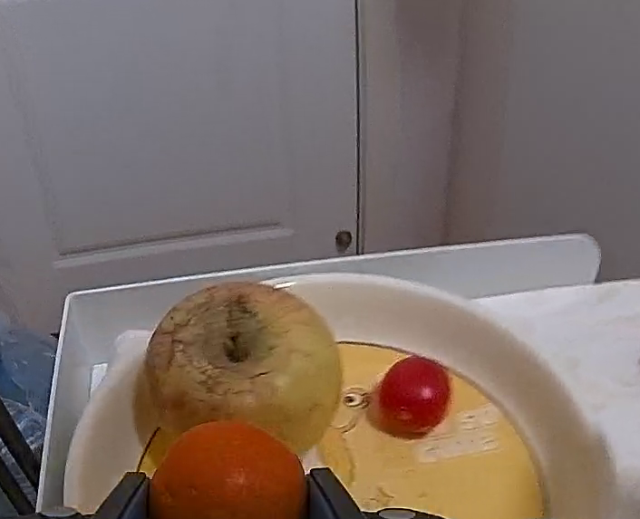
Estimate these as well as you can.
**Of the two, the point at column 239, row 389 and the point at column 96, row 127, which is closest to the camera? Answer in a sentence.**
When the point at column 239, row 389 and the point at column 96, row 127 are compared by distance to the camera, the closer is the point at column 239, row 389.

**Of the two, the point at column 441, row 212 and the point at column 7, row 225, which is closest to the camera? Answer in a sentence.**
When the point at column 441, row 212 and the point at column 7, row 225 are compared by distance to the camera, the closer is the point at column 7, row 225.

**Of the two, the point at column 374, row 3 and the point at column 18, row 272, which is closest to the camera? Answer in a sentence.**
When the point at column 374, row 3 and the point at column 18, row 272 are compared by distance to the camera, the closer is the point at column 374, row 3.

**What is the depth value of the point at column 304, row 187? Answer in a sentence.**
The z-distance from the camera to the point at column 304, row 187 is 1.31 m.

